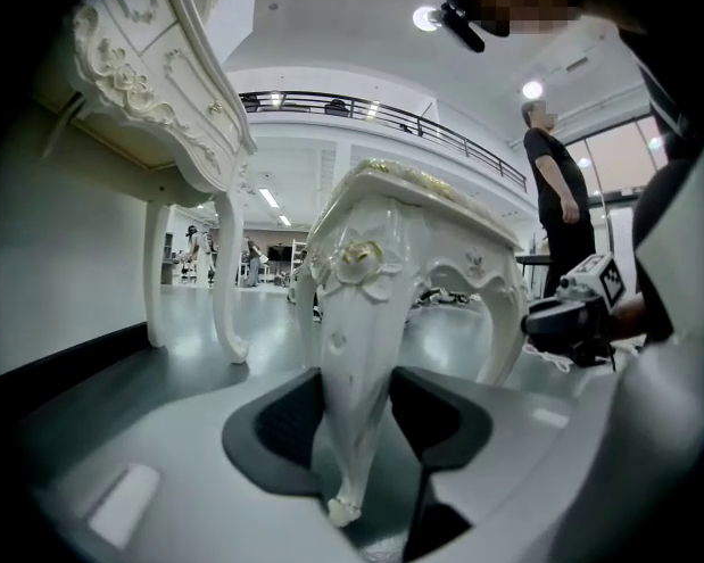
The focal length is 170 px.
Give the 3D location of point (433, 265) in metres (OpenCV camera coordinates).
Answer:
(0.048, -0.009, 0.095)

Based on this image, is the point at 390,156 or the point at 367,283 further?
the point at 390,156

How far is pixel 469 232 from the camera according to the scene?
0.10m

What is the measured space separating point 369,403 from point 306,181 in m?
4.14

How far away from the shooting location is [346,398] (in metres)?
0.08

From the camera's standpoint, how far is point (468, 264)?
10.2cm

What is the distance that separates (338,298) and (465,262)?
0.284 feet

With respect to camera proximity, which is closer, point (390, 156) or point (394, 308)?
point (394, 308)

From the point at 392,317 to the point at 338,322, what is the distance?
0.03 meters

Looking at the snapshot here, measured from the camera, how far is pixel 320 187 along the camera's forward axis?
11.899 ft

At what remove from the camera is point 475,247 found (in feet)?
0.34

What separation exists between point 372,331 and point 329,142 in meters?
3.13

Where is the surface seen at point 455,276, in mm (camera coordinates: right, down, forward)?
(66, -3, 100)

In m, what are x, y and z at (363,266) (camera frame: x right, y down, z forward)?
(0.006, -0.007, 0.083)

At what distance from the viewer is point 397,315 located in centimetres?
8.5

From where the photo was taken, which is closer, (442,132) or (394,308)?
(394,308)

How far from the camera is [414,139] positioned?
7.510 feet

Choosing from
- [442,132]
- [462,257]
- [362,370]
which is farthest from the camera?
[442,132]

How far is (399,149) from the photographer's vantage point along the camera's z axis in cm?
240.3

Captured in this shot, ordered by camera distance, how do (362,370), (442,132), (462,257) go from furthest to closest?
1. (442,132)
2. (462,257)
3. (362,370)

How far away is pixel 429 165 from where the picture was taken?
8.194 feet

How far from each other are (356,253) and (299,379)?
0.230ft

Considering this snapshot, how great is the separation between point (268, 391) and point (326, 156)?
3390 millimetres
